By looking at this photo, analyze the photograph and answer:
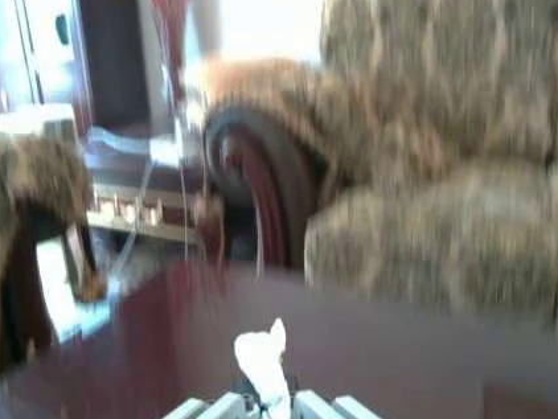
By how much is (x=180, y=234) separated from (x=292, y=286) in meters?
0.871

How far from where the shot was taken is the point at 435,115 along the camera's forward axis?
1486mm

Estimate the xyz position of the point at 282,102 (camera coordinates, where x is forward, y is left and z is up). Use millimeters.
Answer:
(1200, -6, 219)

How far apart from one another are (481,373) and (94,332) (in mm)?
502

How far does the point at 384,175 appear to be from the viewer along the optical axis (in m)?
1.180

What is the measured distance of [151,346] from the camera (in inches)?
22.00

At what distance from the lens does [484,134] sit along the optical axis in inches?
56.43

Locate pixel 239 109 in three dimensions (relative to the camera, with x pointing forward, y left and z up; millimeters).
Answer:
(1178, 108, 204)

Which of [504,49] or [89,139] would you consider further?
[89,139]

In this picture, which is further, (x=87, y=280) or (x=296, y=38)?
(x=296, y=38)

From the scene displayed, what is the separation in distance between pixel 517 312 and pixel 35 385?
0.882 m

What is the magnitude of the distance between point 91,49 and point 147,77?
0.401 metres

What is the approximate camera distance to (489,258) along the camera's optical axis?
92.4 centimetres

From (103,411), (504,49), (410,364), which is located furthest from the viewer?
(504,49)

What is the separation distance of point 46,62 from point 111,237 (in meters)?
1.015

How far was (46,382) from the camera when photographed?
0.498 metres

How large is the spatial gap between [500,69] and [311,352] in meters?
1.170

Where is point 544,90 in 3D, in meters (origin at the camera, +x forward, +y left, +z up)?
(1.379, -0.782, 0.262)

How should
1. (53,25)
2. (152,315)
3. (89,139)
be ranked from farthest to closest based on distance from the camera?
1. (53,25)
2. (89,139)
3. (152,315)

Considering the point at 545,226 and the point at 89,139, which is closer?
the point at 545,226

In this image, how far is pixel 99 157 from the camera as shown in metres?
1.606

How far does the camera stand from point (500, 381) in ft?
1.597

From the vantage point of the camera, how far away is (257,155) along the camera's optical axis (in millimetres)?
1168
